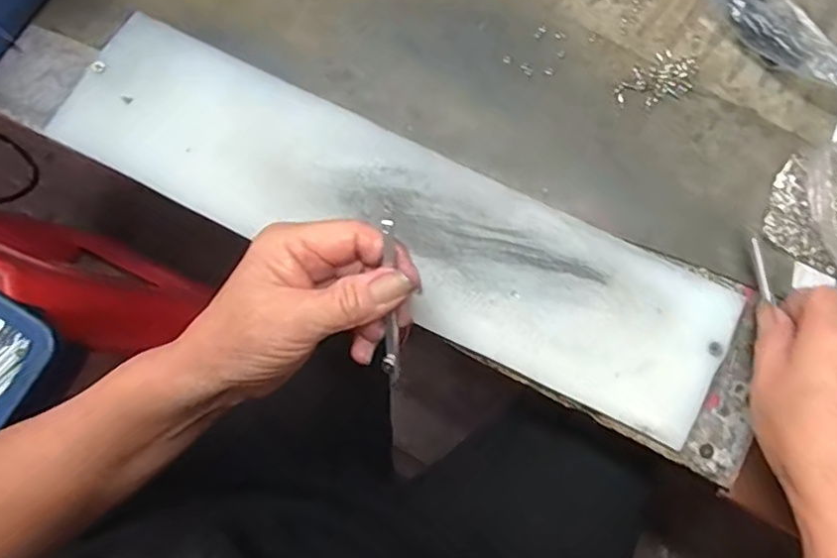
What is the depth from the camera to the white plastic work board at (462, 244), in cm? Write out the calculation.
Edge pixels: (90, 71), (715, 377)
Real span parallel to the image plane ≈ 39.9 cm
Span in the image = sqrt((715 - 90)^2 + (377 - 71)^2) = 696 px
Focal length ≈ 610 px
Distance = focal length * real span / span in the image = 610 * 39.9 / 696 = 35.0 cm
